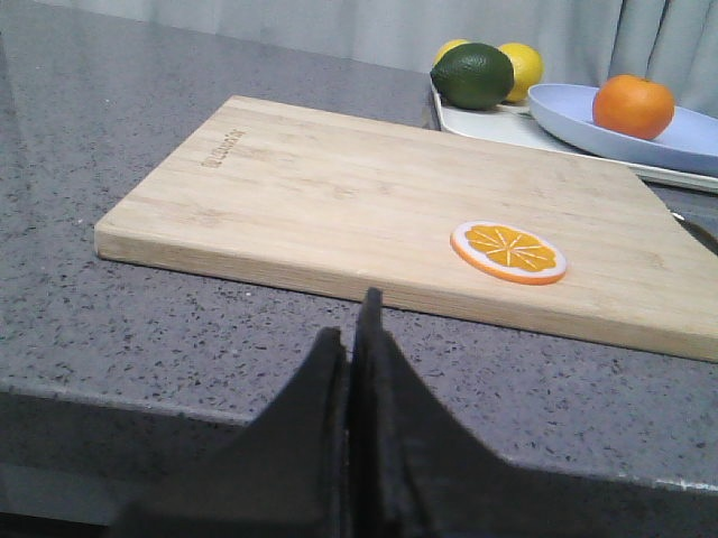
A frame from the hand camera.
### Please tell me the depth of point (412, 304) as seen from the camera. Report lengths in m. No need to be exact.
0.25 m.

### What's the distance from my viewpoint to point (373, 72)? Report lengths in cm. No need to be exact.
Close to 70 cm.

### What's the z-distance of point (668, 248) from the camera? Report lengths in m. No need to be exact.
It's 0.32 m away.

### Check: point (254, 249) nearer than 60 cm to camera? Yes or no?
yes

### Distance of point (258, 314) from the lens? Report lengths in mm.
Somewhere near 235 mm.

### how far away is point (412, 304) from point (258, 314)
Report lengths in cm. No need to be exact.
Roughly 7 cm.

